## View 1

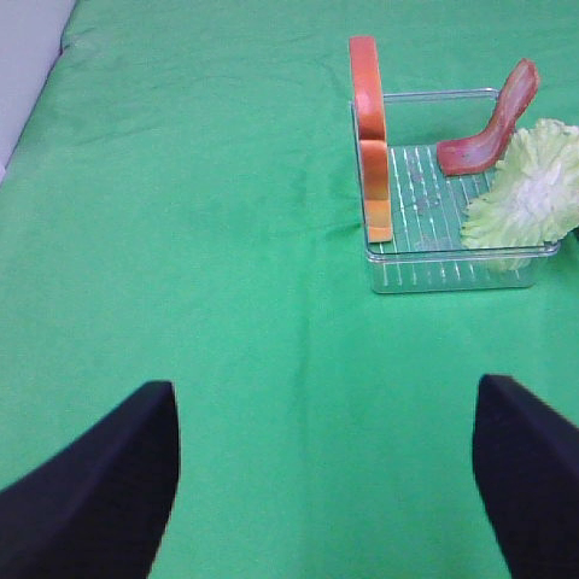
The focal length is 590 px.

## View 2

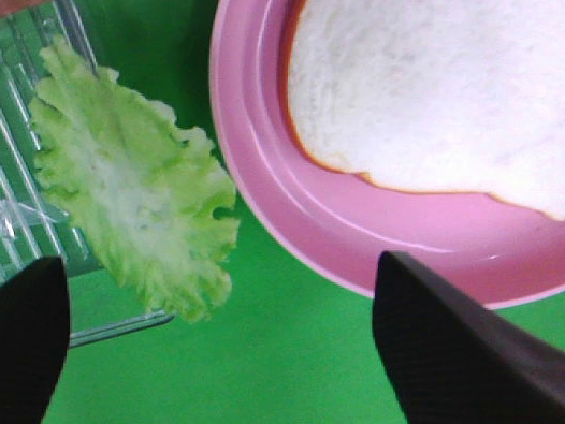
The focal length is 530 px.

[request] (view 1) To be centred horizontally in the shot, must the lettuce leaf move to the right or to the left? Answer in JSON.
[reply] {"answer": "left"}
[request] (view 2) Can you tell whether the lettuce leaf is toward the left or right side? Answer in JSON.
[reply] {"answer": "left"}
